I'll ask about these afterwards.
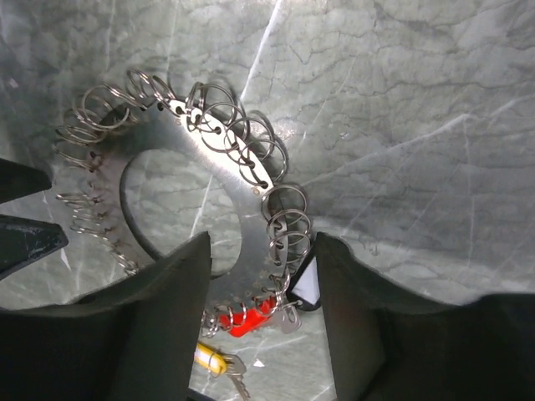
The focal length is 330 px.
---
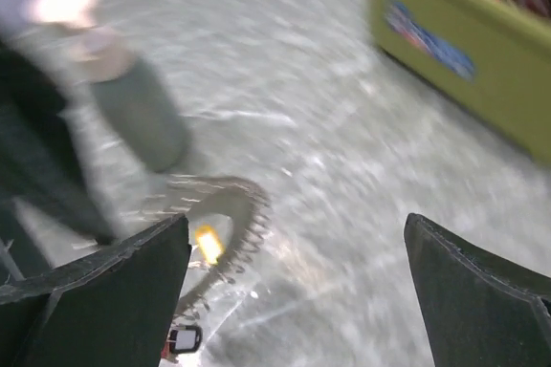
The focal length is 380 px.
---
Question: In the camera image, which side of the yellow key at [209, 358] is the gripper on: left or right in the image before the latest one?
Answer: right

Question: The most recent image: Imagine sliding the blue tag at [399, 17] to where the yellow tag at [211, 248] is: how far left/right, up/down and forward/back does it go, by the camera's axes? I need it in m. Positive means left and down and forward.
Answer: [0.208, 0.260, -0.026]

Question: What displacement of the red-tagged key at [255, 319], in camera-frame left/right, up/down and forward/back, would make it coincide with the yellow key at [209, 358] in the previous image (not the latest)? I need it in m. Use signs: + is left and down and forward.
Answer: [0.037, 0.044, 0.039]

